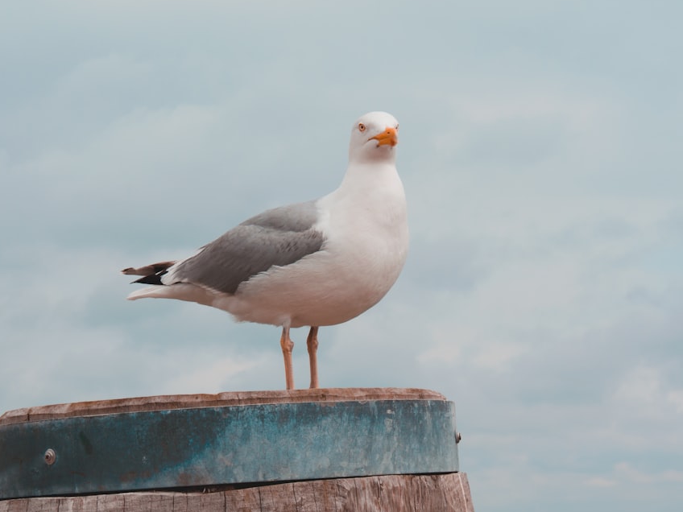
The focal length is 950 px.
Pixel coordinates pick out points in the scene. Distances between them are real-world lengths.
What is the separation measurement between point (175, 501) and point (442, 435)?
4.25 ft

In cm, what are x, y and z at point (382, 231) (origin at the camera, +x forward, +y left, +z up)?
(583, -25, 15)

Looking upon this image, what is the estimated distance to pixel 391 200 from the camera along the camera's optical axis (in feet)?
19.4

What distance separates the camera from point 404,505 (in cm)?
413

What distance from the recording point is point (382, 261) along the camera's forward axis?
5.74 metres

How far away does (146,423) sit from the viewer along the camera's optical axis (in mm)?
4022

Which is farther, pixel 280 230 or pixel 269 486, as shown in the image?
pixel 280 230

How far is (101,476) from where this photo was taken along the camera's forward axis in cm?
403

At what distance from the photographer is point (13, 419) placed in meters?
4.43

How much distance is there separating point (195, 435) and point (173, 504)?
0.29 metres

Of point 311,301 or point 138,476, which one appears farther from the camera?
point 311,301

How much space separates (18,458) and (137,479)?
0.69m

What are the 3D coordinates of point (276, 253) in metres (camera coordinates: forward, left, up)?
(5.86, 0.40, 0.01)

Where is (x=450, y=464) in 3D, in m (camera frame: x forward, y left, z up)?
(4.53, -0.52, -0.99)

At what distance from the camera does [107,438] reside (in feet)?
13.3

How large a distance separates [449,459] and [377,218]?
1789 millimetres

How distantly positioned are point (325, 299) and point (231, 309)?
76cm

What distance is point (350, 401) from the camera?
4109 mm

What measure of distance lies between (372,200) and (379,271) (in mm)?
460

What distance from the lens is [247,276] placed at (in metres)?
5.96

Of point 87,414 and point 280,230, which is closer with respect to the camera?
point 87,414
